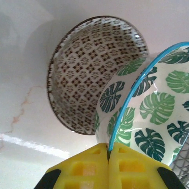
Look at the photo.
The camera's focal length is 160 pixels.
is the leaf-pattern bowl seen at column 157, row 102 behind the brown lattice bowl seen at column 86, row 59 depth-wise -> No
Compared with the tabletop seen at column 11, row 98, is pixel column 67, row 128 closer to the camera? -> Yes
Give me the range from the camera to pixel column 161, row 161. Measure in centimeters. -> 15 cm
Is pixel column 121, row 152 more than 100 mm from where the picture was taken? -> No
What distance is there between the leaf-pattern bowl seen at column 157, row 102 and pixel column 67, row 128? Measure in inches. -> 4 in
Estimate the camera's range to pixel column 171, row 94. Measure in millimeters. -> 153 mm
